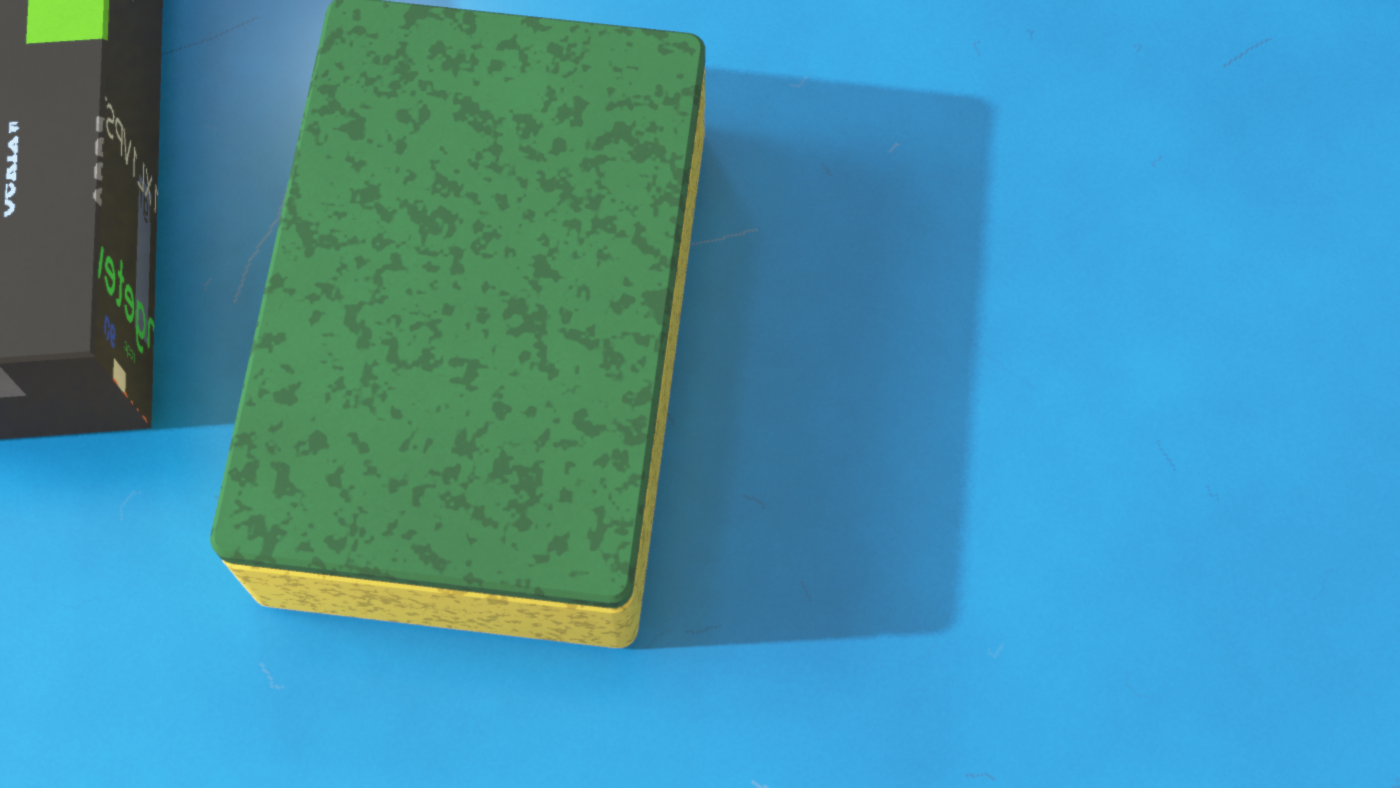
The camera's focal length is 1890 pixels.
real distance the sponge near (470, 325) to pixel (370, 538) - 0.04 m
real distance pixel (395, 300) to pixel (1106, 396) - 0.14 m
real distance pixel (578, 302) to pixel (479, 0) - 0.10 m
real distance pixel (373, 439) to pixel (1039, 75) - 0.17 m
